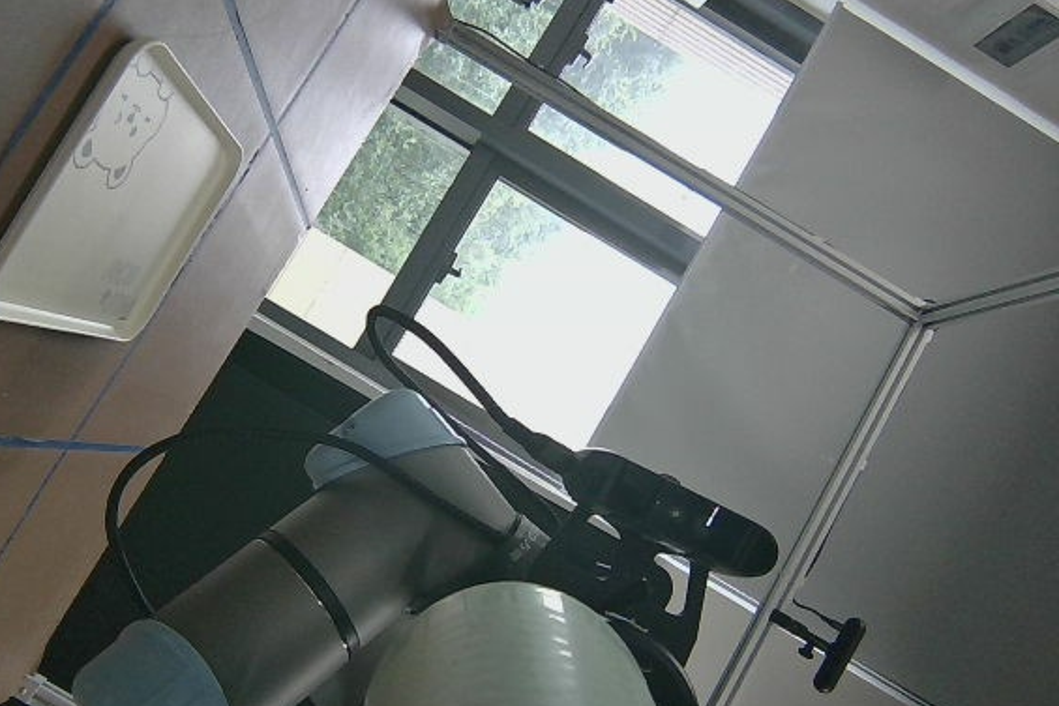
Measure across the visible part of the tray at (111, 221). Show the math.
True span ~ 22.4 cm
Edges: (46, 327), (193, 85)
Span in the image = sqrt((193 - 46)**2 + (327 - 85)**2) = 283 px
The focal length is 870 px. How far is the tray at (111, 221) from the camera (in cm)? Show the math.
Depth = focal length * true span / span in the image = 870 * 22.4 / 283 = 68.9 cm
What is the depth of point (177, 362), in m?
1.090
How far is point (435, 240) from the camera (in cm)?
288.5
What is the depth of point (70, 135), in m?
0.569
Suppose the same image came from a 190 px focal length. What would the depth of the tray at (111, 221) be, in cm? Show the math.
Depth = focal length * true span / span in the image = 190 * 22.4 / 283 = 15.0 cm
